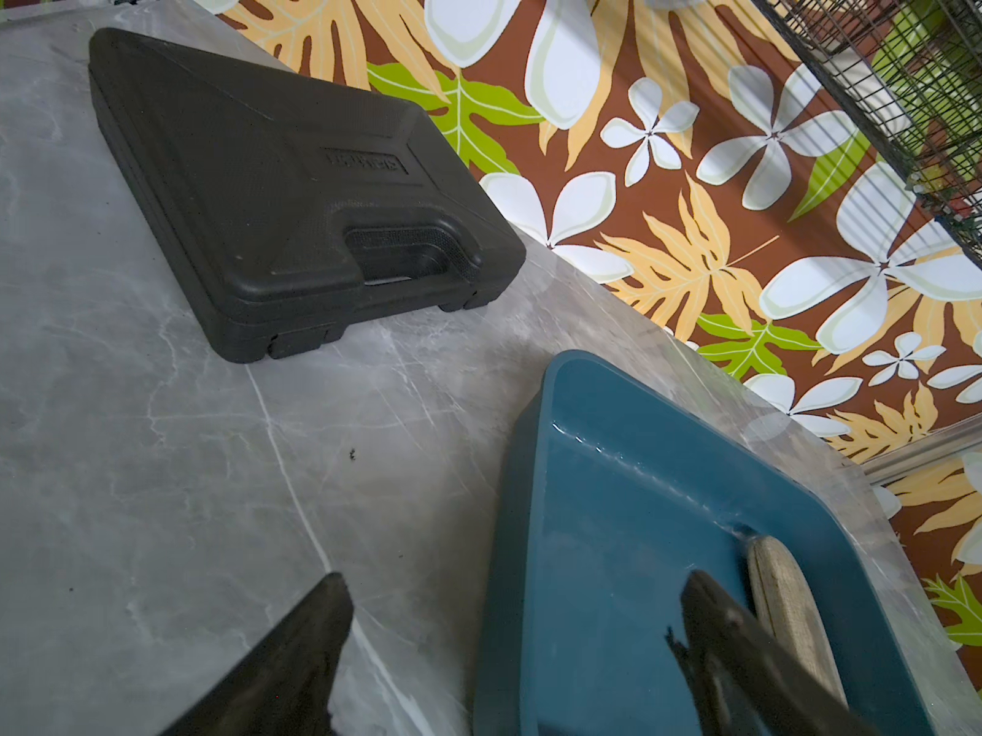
> Looking through the wrist camera, do I go up or down to face the large black moulded case at (323,218) head-on? Use a full sentence.
In this camera frame, the fingers aim at the large black moulded case at (323,218) once they move up.
> What distance is the large black moulded case at (323,218) from the camera at, in cm? Use a full sentence.
From where the picture was taken, the large black moulded case at (323,218) is about 23.6cm away.
> Should the end effector go left or right so it's aligned with the large black moulded case at (323,218)? Use a full sentence.
The lateral correction needed for the large black moulded case at (323,218) is to the left.
